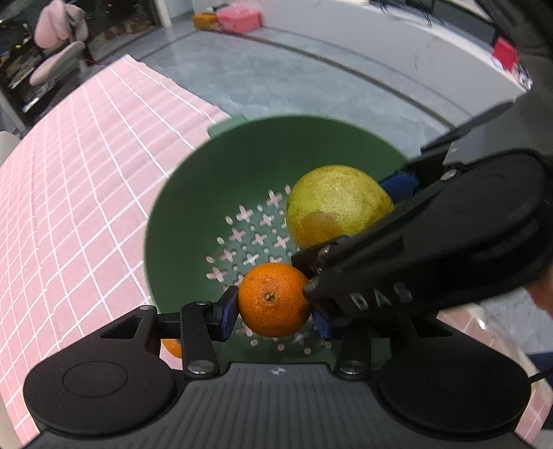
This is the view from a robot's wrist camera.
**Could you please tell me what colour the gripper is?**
Black

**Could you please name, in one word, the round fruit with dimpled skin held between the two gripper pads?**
Orange

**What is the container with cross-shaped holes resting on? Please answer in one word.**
Table

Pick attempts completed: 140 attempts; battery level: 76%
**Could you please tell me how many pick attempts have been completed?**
140 attempts

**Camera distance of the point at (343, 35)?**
Maybe 108.8 cm.

